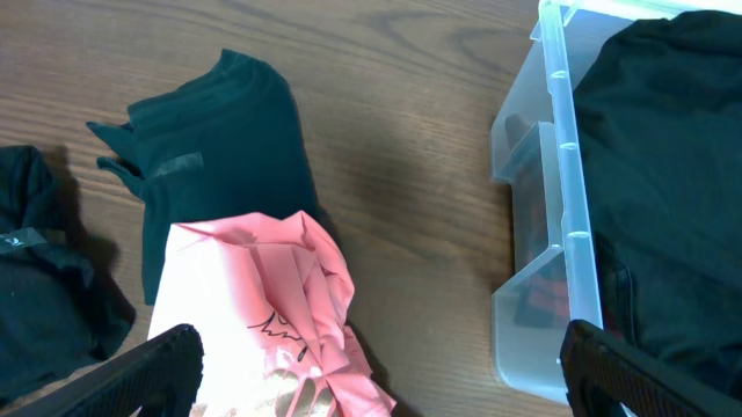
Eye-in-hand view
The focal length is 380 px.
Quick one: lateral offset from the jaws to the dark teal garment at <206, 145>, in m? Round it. 0.13 metres to the left
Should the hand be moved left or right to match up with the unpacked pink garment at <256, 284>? Left
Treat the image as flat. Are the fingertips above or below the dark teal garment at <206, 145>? Below
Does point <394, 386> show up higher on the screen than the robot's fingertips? No
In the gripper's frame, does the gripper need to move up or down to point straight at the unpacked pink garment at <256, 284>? Down
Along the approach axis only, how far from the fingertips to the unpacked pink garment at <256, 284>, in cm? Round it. Approximately 10 centimetres
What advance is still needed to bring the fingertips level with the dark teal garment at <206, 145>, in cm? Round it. Approximately 20 centimetres
